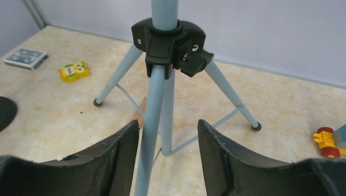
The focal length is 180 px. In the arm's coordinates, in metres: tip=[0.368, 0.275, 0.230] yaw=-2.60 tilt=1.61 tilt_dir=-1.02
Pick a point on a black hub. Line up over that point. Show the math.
Black hub: pixel (167, 43)
Spot straight below the gripper: (168, 192)
Offset right in the image ≈ -0.001 m
Offset up in the image ≈ 0.030 m
Image right, in the arm's axes = (cos(yaw), sin(yaw)) = (cos(-2.60), sin(-2.60)) = (-0.857, -0.516)
Image up, in the arm's axes = (-sin(yaw), cos(yaw)) = (0.516, -0.857)
Move = offset right × image right + offset up × image up = -0.001 × (-0.857, -0.516) + 0.030 × (0.516, -0.857) = (0.016, -0.025) m
Target = tip + move = (0.368, 0.275) + (0.016, -0.025) = (0.384, 0.250) m
Length of the move = √(0.016² + (-0.025)²) = 0.030 m
Lined up to begin with (within 0.02 m)? 0.030 ≥ 0.02, so no
